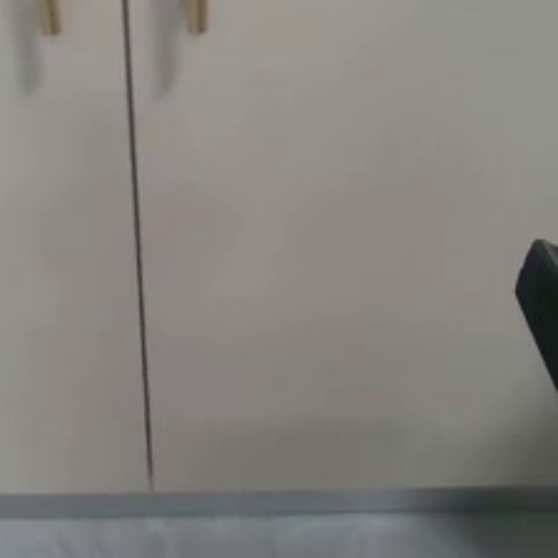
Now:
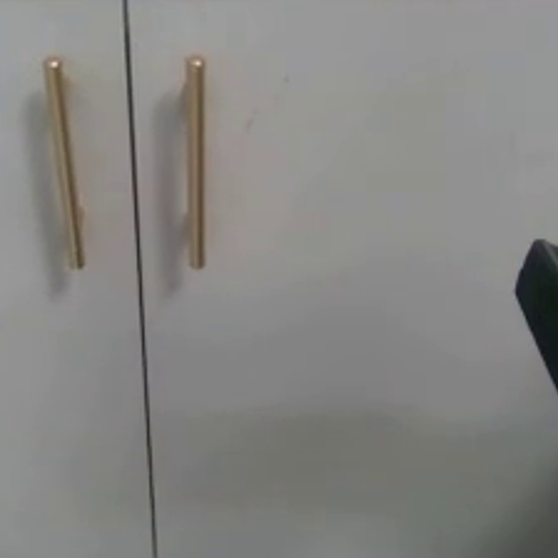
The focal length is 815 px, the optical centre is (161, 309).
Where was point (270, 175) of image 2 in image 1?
out of view
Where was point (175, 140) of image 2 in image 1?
out of view
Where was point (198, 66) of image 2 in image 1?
out of view
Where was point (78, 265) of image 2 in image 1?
[53, 33]
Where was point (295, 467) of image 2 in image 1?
[312, 334]
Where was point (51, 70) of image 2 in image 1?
out of view
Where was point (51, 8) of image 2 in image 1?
out of view
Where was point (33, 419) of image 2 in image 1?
[5, 266]
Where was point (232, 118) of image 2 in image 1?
out of view
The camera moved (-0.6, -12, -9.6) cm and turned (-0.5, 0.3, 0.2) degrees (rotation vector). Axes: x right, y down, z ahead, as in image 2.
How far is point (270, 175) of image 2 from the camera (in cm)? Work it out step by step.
Same point in image 1: out of view, so can't triangulate
Depth ≈ 49.7 cm
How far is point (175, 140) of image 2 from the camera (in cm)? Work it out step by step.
Same point in image 1: out of view, so can't triangulate
Depth ≈ 48.0 cm
